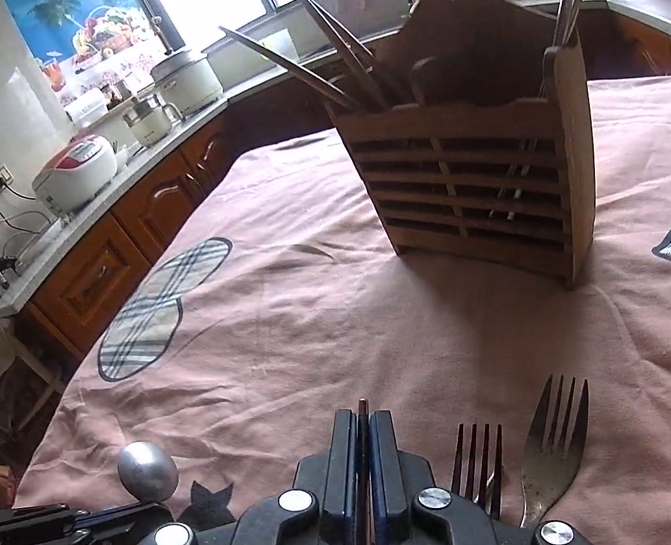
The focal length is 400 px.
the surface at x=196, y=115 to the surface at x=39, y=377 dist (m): 1.171
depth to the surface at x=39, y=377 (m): 0.934
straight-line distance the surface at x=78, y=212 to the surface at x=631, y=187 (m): 1.373
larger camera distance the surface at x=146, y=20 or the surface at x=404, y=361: surface at x=146, y=20
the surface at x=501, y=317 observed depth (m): 0.212
